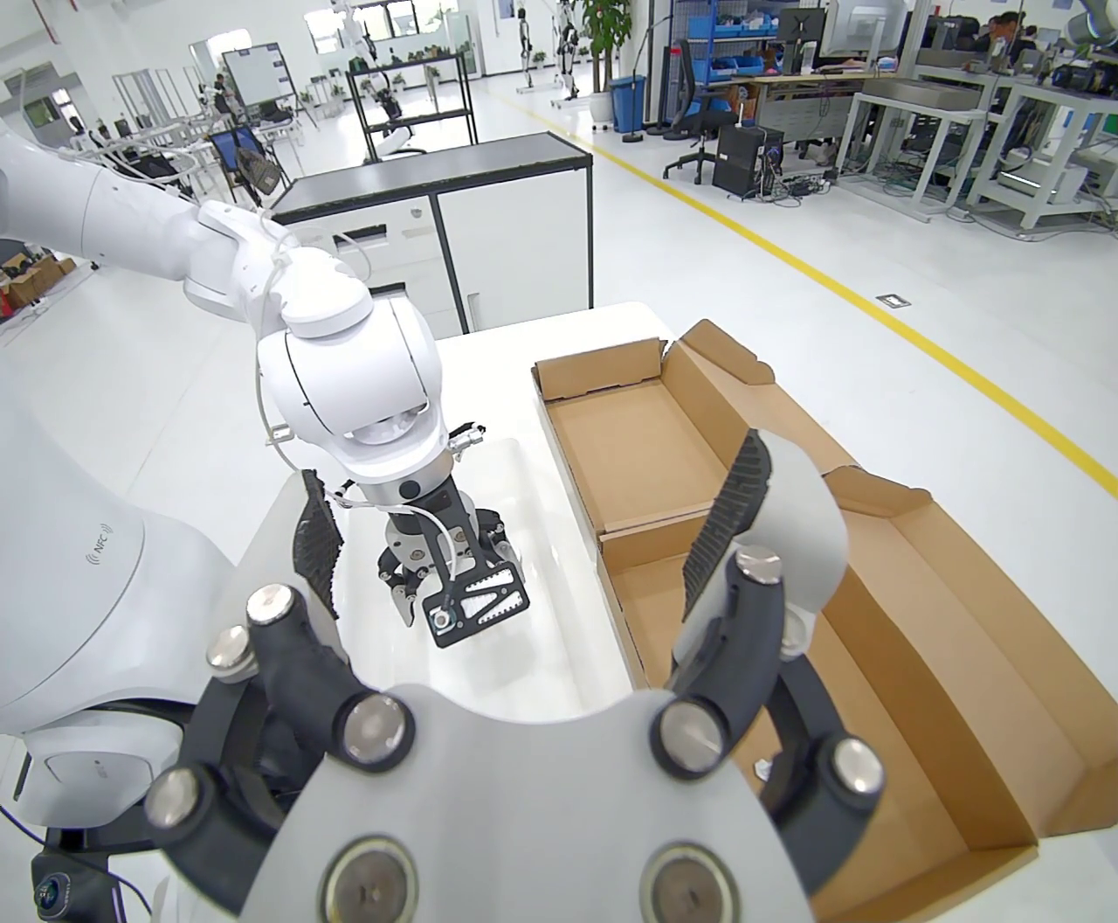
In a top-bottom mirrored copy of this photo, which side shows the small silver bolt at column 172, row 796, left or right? Left
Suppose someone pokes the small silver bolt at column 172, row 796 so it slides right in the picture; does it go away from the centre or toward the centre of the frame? Toward the centre
